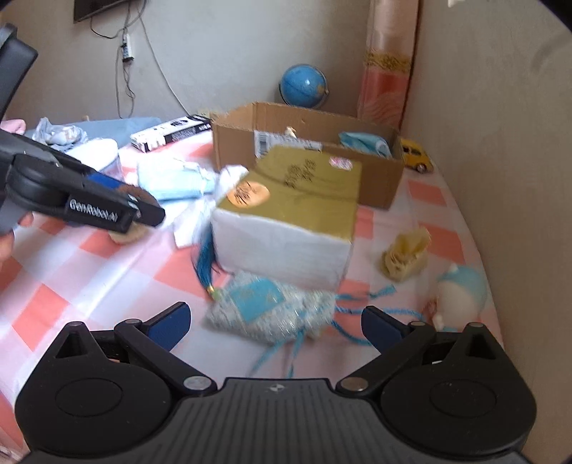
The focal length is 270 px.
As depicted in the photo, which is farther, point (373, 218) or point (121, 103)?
point (121, 103)

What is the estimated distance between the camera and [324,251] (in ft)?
0.541

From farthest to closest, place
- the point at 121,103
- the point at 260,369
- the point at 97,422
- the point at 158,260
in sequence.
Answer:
the point at 121,103 → the point at 158,260 → the point at 260,369 → the point at 97,422

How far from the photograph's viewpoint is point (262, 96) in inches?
46.71

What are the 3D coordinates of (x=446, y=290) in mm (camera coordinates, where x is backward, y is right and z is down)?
(-159, 118, 32)

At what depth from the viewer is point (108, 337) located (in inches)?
2.92

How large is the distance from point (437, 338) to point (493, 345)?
22mm

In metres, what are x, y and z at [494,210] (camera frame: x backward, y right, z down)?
(-0.231, 0.249, -0.040)

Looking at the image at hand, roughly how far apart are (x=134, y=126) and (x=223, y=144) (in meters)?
0.701

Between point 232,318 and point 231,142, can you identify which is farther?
point 231,142

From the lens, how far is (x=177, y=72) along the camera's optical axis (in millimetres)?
1164

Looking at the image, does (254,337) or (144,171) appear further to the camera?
(144,171)

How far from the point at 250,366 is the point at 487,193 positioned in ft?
1.064

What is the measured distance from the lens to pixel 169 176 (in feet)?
0.858

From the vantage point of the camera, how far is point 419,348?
6.9 centimetres

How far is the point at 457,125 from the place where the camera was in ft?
1.133

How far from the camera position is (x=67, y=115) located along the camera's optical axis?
4.748 ft

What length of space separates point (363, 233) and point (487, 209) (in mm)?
173

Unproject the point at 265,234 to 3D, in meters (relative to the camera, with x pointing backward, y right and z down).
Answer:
(-0.171, -0.009, -0.007)

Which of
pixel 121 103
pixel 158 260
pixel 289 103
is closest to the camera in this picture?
pixel 158 260

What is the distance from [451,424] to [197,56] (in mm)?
1541

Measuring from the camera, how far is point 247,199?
7.10 inches

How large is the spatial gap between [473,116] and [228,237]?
1.294ft
